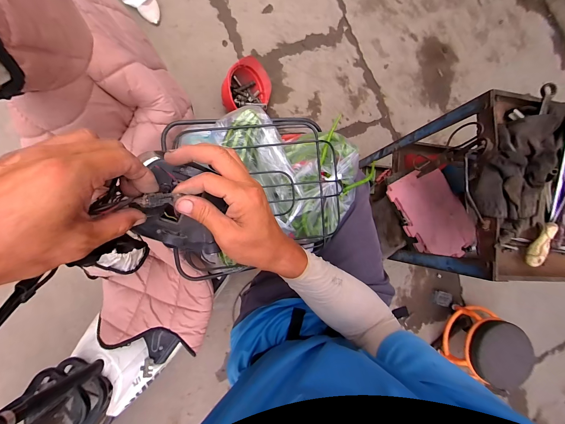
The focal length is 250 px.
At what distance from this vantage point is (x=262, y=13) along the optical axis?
123.3cm

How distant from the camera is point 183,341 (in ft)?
2.395

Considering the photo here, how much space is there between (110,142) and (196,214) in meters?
0.096

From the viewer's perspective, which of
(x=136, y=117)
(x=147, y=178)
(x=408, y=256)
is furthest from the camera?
(x=408, y=256)

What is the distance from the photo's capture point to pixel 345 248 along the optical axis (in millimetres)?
536

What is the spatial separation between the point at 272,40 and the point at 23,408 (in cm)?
153.1

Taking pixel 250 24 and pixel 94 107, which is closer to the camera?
pixel 94 107

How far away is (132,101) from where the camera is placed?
43.3 centimetres

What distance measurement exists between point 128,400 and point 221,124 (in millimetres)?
821

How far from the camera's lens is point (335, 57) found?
1.262m

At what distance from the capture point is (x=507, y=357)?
1.016 meters

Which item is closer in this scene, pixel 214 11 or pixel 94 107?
pixel 94 107

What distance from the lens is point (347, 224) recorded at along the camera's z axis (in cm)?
53.1

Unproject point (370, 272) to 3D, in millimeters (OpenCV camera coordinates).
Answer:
(199, 136, 555)

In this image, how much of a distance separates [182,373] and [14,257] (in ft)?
3.655

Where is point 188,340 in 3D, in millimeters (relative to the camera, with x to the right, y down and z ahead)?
(-281, 384, 736)

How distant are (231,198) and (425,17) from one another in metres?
1.733

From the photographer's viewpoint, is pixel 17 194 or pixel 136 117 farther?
pixel 136 117

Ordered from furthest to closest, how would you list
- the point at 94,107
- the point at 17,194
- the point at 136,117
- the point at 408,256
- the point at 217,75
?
the point at 217,75
the point at 408,256
the point at 136,117
the point at 94,107
the point at 17,194

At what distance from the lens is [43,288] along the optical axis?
0.932m

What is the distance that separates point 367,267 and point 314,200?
22.4cm

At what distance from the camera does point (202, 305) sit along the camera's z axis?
738 mm

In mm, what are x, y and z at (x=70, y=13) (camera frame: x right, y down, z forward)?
(-279, -262, 324)
